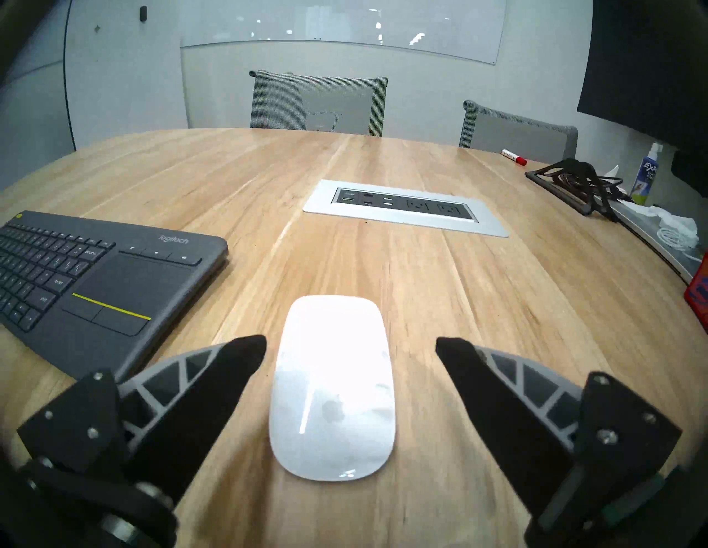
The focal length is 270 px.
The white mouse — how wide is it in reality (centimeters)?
6.2 centimetres
